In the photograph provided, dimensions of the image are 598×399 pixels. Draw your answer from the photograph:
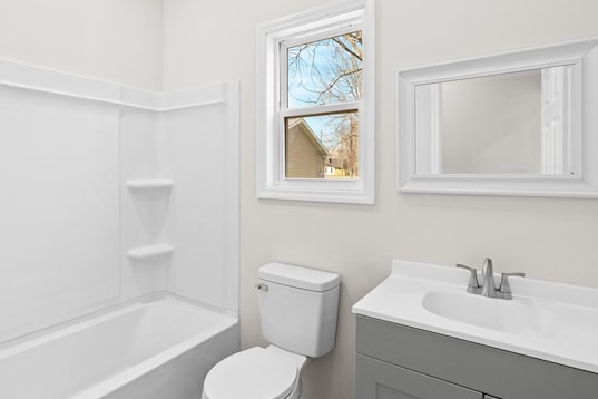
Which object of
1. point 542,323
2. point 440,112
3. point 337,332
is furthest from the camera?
point 337,332

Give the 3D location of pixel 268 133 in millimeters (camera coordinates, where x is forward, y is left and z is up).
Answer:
(2089, 181, 395)

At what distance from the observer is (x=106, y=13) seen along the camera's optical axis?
7.18 ft

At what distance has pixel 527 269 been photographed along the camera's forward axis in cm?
143

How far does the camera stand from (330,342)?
182 centimetres

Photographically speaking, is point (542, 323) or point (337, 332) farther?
point (337, 332)

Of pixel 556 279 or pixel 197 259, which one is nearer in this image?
pixel 556 279

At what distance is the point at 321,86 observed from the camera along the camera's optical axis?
203 cm

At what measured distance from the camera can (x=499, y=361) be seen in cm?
107

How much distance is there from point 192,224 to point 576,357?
6.80 ft

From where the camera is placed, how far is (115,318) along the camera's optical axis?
7.24ft

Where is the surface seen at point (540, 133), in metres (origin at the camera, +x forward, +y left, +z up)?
(1.38, -0.92, 0.25)

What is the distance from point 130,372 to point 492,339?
59.9 inches

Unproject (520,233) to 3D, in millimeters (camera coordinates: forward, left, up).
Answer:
(1431, -868, -132)

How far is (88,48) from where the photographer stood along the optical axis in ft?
6.90

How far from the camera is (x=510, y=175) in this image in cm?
143

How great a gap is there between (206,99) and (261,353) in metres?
1.56

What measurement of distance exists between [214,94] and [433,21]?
1336mm

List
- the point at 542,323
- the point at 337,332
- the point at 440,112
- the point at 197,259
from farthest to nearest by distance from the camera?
the point at 197,259, the point at 337,332, the point at 440,112, the point at 542,323

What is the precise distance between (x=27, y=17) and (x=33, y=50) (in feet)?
0.56

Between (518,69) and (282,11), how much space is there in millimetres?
1246

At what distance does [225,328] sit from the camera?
2.13m

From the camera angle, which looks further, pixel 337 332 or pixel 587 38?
pixel 337 332
